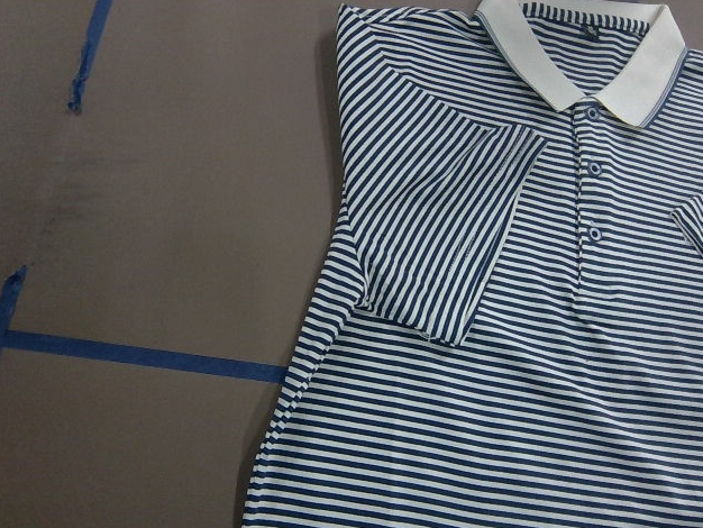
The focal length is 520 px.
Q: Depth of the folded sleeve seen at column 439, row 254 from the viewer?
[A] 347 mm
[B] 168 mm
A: A
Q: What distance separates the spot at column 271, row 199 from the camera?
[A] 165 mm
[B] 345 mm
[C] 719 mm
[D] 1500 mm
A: B
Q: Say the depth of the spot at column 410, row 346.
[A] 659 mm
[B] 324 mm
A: B
